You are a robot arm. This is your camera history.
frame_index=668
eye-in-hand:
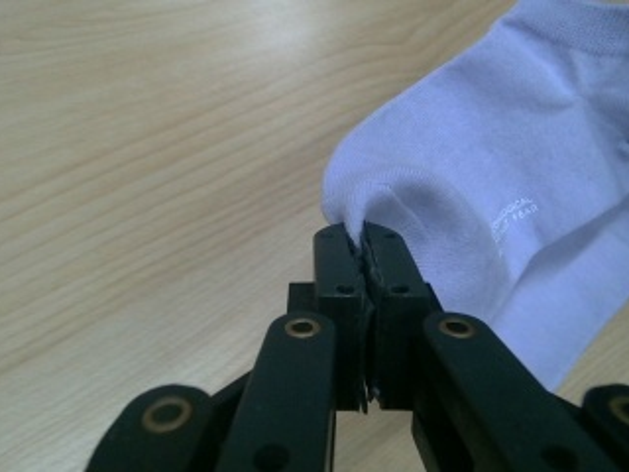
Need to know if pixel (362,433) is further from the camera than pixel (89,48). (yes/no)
No

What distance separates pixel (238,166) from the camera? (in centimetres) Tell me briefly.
About 20.6 cm from the camera.

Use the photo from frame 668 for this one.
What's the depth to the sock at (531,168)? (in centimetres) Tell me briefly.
It's about 15.8 cm away.

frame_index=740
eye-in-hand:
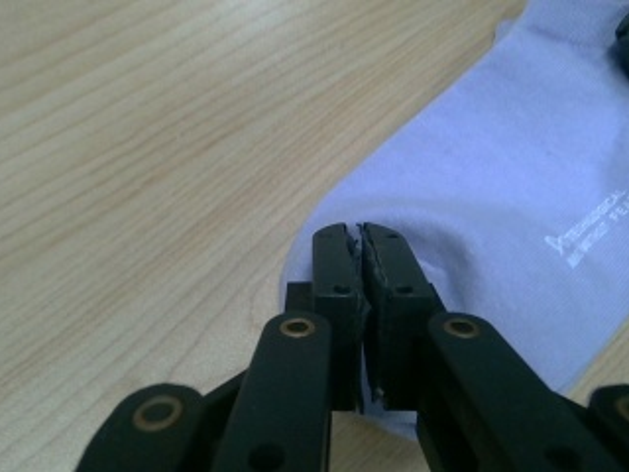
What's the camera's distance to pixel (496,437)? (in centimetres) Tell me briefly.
Depth: 4.9 cm.

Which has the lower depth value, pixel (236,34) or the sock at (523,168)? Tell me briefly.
It's the sock at (523,168).

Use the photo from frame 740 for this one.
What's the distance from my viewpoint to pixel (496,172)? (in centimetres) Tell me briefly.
Its depth is about 12.6 cm.

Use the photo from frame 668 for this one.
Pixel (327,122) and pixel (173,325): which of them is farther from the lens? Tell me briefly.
Pixel (327,122), I'd say.

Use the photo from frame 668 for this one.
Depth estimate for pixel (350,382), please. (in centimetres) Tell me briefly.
7.8 cm or so.

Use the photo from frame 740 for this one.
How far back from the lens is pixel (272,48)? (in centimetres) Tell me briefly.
16.1 cm or so.

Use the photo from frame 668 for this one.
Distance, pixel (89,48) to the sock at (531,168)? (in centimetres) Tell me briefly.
23.4 cm or so.

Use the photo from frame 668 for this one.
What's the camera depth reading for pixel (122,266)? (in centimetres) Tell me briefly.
17.7 cm.

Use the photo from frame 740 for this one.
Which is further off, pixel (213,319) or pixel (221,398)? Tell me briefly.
Pixel (213,319) is farther.

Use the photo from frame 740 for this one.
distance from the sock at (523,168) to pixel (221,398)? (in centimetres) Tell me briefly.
Looks like 10.9 cm.

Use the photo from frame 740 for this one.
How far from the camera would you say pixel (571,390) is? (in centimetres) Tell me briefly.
About 9.7 cm from the camera.

